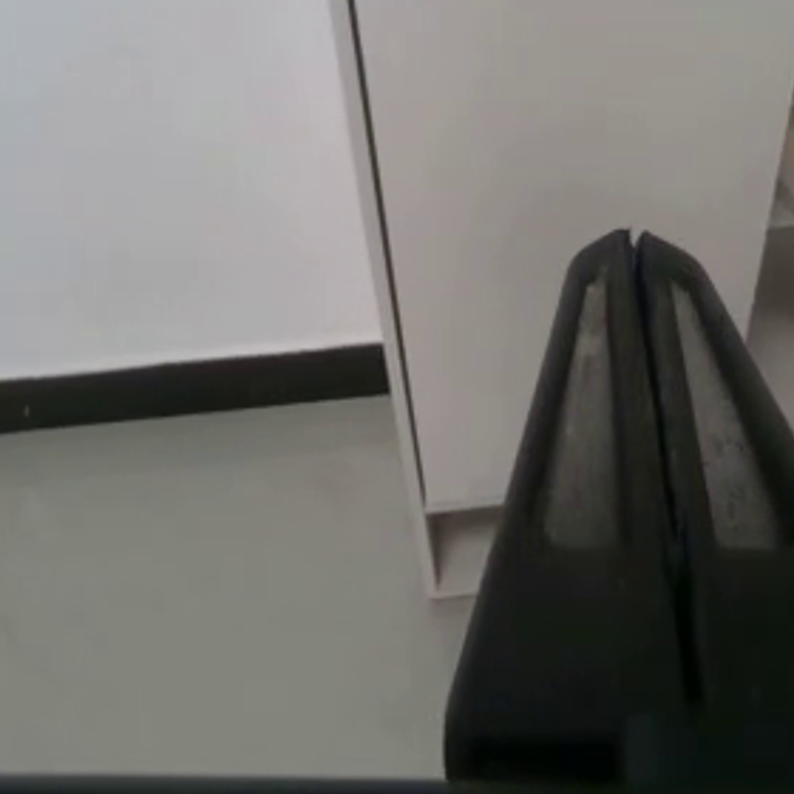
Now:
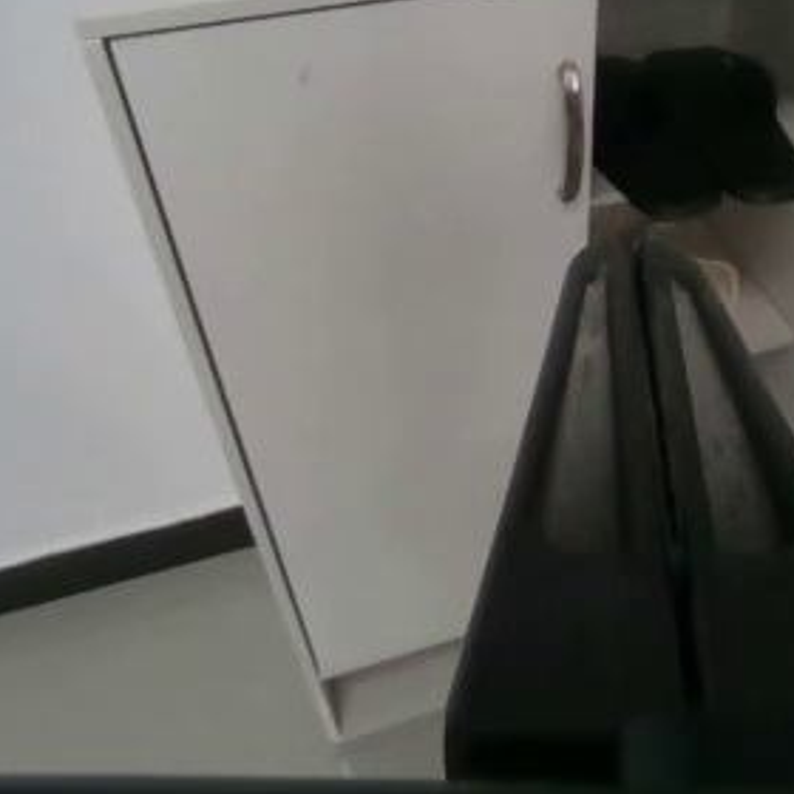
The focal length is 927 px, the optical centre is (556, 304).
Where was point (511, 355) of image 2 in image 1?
[711, 99]
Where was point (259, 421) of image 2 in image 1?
[413, 123]
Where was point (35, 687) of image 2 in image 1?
[147, 496]
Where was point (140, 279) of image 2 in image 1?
[304, 48]
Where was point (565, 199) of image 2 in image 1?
out of view
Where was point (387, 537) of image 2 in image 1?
[534, 329]
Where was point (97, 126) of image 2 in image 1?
out of view
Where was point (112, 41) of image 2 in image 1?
out of view
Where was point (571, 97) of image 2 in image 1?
out of view
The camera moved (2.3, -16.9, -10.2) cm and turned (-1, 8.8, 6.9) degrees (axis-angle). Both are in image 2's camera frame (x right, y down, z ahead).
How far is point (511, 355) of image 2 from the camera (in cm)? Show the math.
Same point in image 1: (711, 99)
Lens distortion: small
With the camera's turn undone = (711, 99) rotated by (1, -8.8, -6.9) degrees = (541, 76)
Shift in y = 76 - 355 = -279 px
Pixels from centre = 76 - 304 = -228 px
Depth = (focal length * move down - pixels from centre * move ahead) / shift = (927 * (-16.9) - (-228) * (-10.2)) / (-279) = (-15666.3 - 2325.6) / (-279) = -17991.9 / (-279) = 64.5 cm
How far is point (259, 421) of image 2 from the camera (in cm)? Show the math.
Same point in image 1: (413, 123)
Lens distortion: small
With the camera's turn undone = (413, 123) rotated by (1, -8.8, -6.9) degrees = (239, 127)
Shift in y = 127 - 421 = -294 px
Pixels from centre = 127 - 304 = -177 px
Depth = (focal length * move down - pixels from centre * move ahead) / shift = (927 * (-16.9) - (-177) * (-10.2)) / (-294) = (-15666.3 - 1805.4) / (-294) = -17471.7 / (-294) = 59.4 cm
